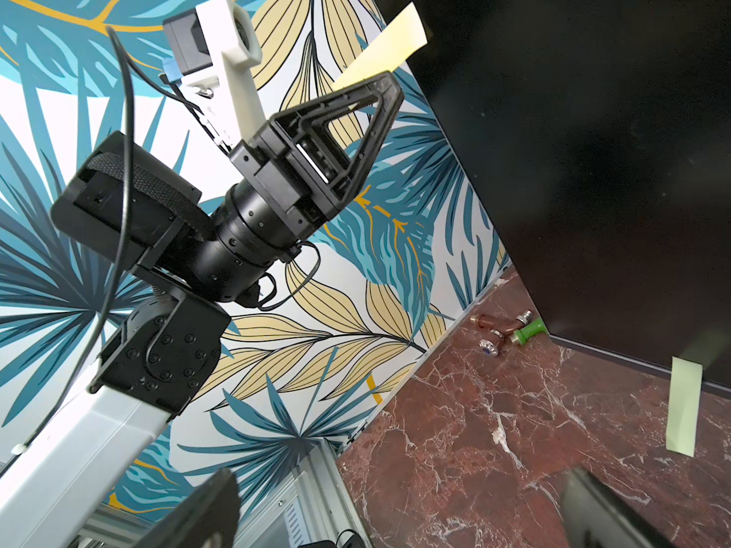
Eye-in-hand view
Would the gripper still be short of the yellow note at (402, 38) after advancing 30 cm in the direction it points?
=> no
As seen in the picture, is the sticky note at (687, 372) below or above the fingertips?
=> above
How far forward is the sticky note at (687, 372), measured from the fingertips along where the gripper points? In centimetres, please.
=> 16.0 cm
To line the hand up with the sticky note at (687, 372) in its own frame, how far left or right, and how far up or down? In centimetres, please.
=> 23.7 cm to the right / 9.0 cm down
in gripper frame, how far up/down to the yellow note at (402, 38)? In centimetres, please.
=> 12.5 cm up
